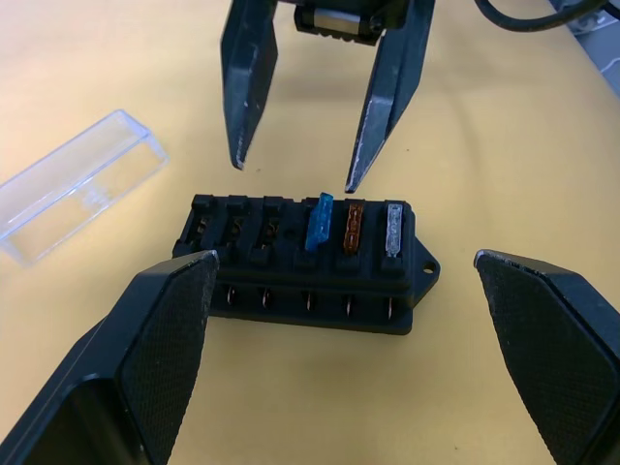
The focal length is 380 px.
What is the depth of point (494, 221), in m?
0.154
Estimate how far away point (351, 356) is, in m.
0.136
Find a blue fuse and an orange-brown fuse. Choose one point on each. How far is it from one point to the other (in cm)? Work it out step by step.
Blue fuse: pixel (320, 221), depth ≈ 13.2 cm
Orange-brown fuse: pixel (355, 225), depth ≈ 13.0 cm
Gap across the image ≈ 1.2 cm
Depth gap = 13.2 - 13.0 = 0.2 cm
Distance = √(gap across the image² + depth gap²) = √(1.2² + 0.2²) = 1.2 cm
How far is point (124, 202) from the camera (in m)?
0.195
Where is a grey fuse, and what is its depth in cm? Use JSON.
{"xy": [393, 229], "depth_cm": 12.7}
